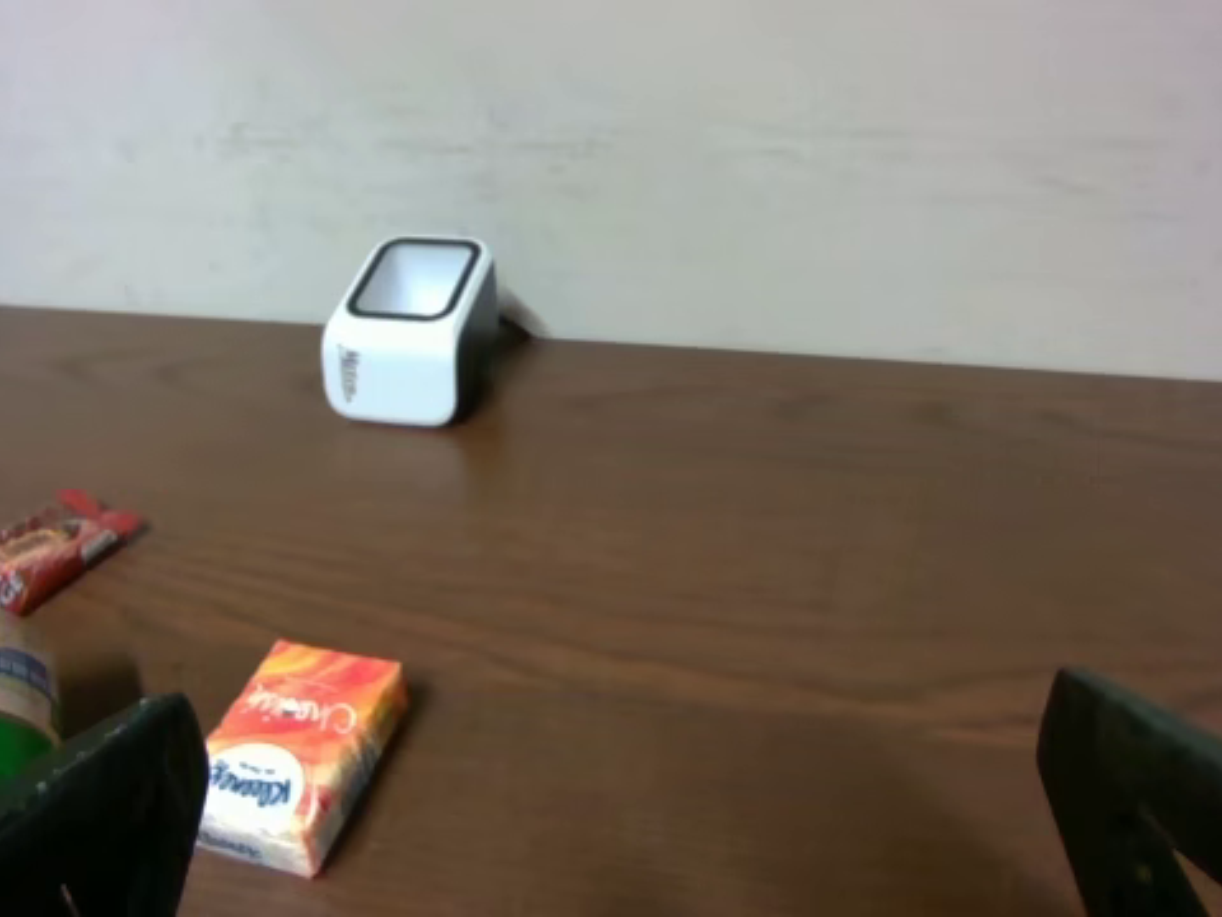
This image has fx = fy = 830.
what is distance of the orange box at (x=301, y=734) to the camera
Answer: I'd say 27.3cm.
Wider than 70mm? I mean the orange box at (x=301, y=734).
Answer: no
